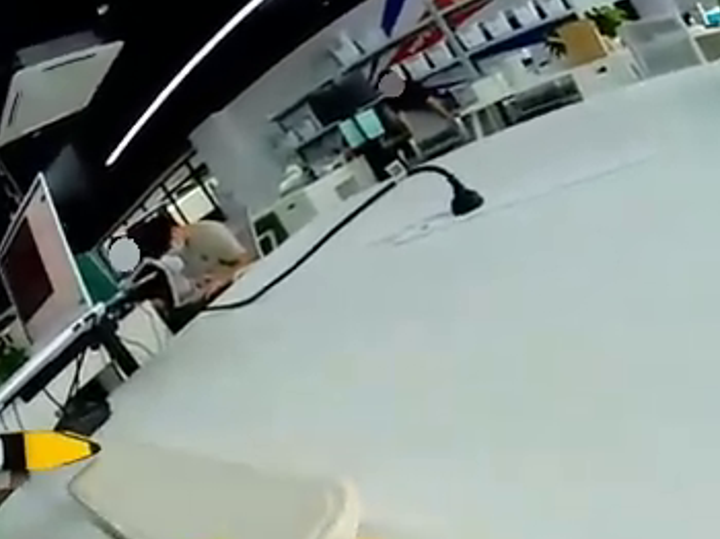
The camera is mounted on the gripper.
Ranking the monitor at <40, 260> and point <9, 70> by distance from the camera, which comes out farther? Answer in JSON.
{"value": "point <9, 70>"}

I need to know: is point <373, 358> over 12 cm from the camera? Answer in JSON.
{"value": true}

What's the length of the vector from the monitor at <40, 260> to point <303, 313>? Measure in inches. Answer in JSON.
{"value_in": 20.3}

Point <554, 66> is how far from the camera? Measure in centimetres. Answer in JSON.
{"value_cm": 238.1}

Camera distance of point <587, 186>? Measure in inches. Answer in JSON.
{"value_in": 13.7}

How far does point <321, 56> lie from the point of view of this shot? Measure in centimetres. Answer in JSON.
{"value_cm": 505.6}

